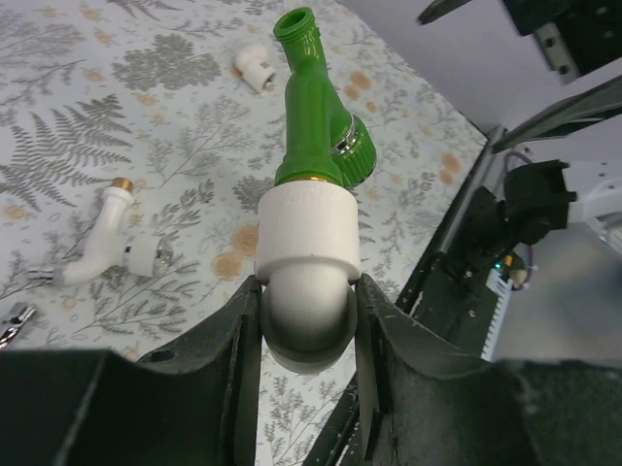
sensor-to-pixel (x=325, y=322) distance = 11.8 cm
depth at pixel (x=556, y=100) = 68.2 cm
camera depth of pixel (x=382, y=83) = 64.3 cm
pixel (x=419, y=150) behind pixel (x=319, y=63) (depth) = 43.4 cm
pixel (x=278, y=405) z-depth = 36.1 cm
